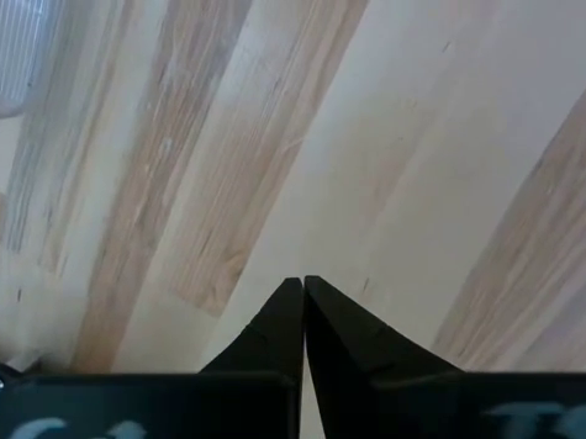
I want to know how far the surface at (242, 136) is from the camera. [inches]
6.9 inches
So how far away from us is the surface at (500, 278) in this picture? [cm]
17.6 centimeters
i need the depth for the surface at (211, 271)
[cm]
19.4 centimeters
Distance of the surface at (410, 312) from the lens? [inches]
7.3 inches
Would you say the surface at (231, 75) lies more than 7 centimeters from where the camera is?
yes
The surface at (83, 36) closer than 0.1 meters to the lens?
no
